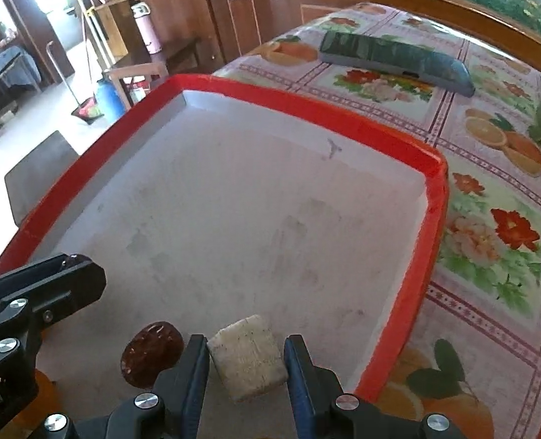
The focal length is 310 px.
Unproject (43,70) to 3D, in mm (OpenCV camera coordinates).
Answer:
(-2425, -1801, 2432)

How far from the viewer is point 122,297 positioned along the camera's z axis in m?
0.14

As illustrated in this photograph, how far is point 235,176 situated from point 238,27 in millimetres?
1252

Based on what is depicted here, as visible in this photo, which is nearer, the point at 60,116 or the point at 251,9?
the point at 251,9

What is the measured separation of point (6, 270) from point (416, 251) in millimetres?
232

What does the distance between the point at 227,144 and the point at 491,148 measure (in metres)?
0.21

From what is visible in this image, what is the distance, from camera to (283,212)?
0.17 metres

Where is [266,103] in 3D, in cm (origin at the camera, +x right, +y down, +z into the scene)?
(-0.1, -7.9, 19.7)

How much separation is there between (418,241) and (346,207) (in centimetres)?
4.4

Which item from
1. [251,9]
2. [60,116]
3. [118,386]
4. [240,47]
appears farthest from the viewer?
[60,116]

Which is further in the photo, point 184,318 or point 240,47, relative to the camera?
point 240,47

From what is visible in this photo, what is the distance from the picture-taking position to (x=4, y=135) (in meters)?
2.10

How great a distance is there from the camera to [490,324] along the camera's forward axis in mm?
123

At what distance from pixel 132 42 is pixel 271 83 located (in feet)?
6.00

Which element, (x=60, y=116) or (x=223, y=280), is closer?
(x=223, y=280)

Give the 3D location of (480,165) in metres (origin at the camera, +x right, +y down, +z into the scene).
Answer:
(0.155, -0.046, 0.187)

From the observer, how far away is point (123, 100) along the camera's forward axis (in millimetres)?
1273

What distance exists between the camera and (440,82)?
24.9cm

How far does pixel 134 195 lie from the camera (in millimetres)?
182

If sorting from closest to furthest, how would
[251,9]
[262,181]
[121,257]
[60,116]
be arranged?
[121,257], [262,181], [251,9], [60,116]

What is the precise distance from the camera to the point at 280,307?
0.444 feet

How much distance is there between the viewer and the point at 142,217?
172mm

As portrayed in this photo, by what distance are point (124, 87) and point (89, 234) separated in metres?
1.34
